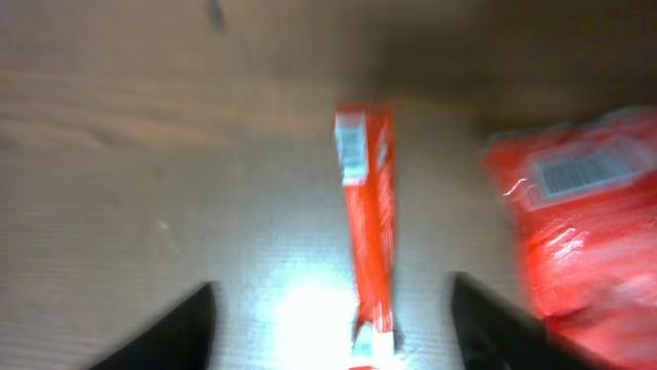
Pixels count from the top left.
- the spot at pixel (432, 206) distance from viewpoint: 18.5 cm
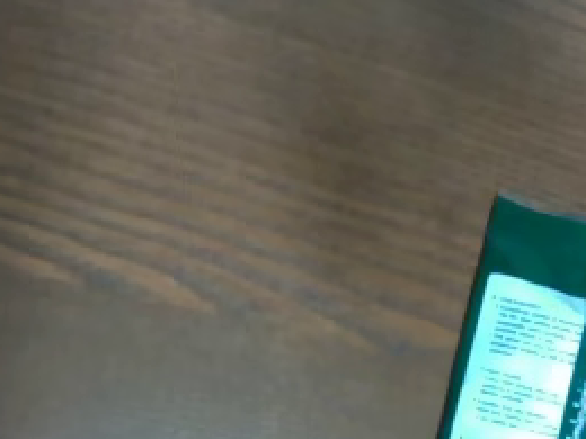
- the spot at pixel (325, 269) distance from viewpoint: 35.6 cm
